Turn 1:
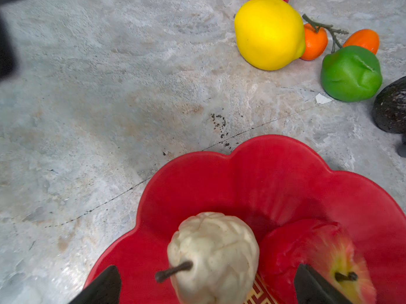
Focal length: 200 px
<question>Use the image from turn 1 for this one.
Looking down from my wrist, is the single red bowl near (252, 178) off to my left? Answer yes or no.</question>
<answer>no</answer>
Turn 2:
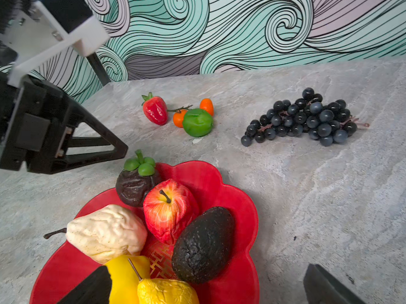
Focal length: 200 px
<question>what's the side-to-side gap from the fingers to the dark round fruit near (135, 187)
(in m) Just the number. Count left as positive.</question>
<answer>0.089</answer>
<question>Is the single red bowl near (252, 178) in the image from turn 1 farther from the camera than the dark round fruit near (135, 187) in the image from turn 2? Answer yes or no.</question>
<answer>no</answer>
